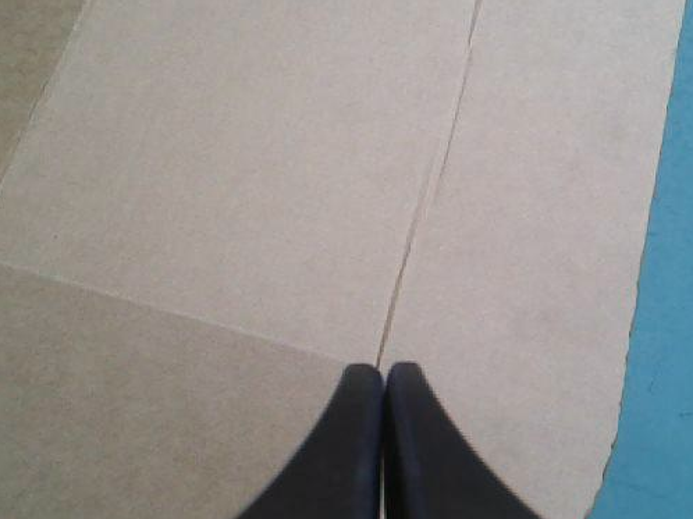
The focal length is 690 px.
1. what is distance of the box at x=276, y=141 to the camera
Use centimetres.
It's about 32 centimetres away.
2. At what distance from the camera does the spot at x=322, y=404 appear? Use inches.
Maybe 11 inches.
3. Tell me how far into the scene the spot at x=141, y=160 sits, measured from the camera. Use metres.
Approximately 0.32 metres.
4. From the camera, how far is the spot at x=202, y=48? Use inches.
I'd estimate 13 inches.
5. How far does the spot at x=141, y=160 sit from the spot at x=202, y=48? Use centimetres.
Roughly 7 centimetres.
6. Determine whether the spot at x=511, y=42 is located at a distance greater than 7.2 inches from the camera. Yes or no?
yes
